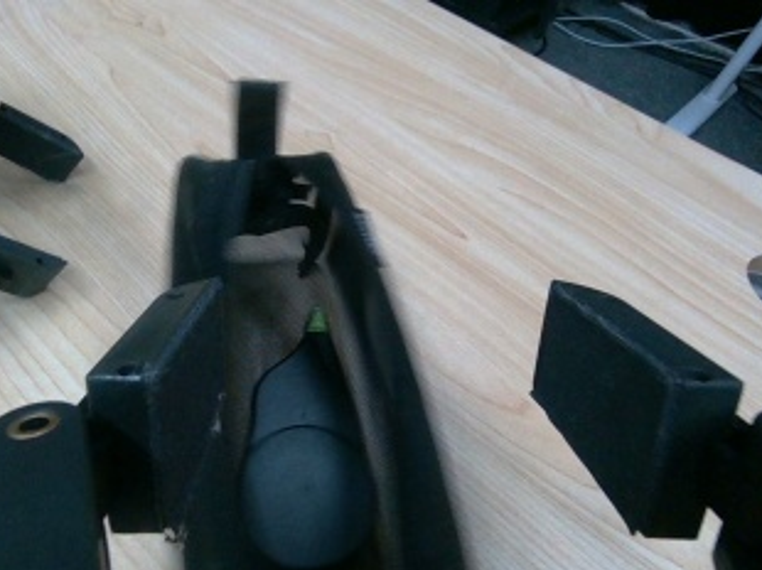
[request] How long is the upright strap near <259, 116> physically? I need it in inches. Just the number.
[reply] 1.1
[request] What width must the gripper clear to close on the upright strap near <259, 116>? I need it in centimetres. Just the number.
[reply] 1.5
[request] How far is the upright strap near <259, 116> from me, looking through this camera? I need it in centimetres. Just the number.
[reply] 19.2
